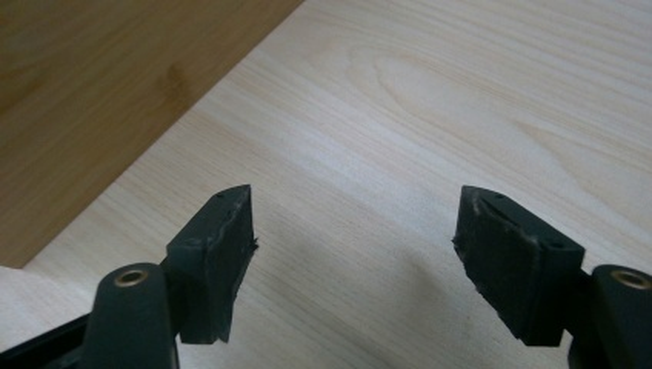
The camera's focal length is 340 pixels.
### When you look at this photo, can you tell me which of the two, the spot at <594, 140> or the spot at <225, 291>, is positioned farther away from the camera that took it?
spot at <594, 140>

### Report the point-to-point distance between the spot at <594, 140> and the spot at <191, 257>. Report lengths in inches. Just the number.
6.4

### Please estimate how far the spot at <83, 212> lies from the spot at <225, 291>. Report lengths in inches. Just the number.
3.5

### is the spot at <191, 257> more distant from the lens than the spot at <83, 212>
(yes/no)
no

